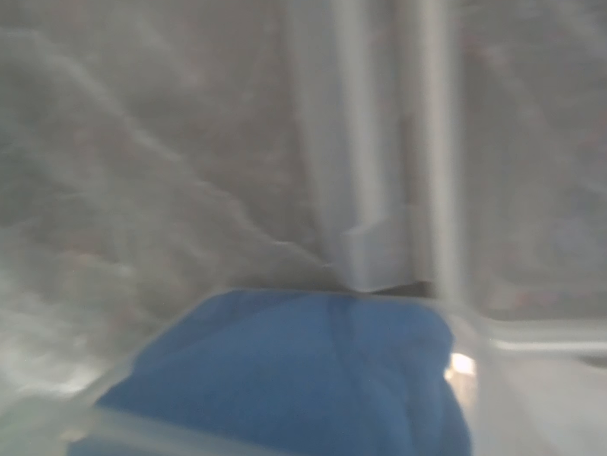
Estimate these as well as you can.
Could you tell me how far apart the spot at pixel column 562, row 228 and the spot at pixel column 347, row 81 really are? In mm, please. 74
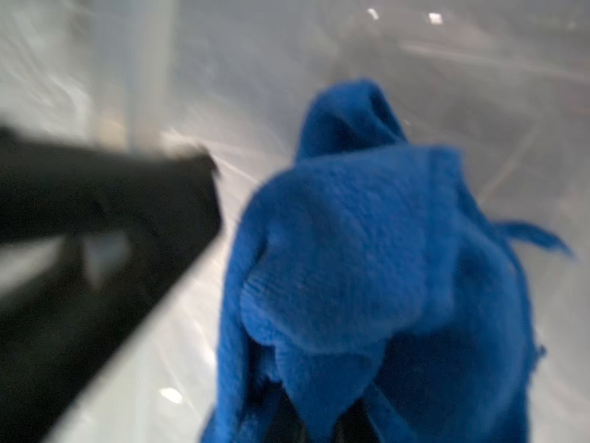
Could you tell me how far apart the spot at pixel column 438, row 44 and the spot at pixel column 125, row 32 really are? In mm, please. 123
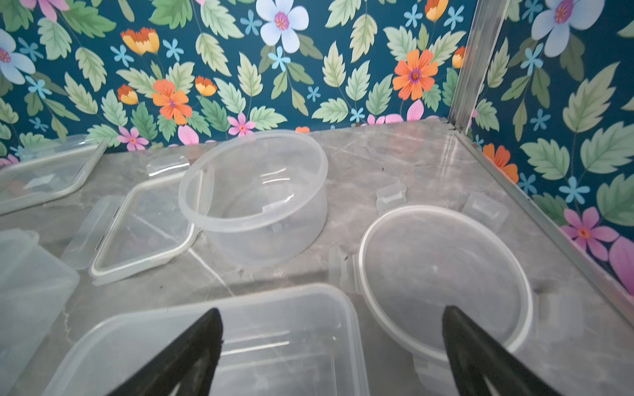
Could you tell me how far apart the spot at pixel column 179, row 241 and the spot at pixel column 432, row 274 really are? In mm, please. 292
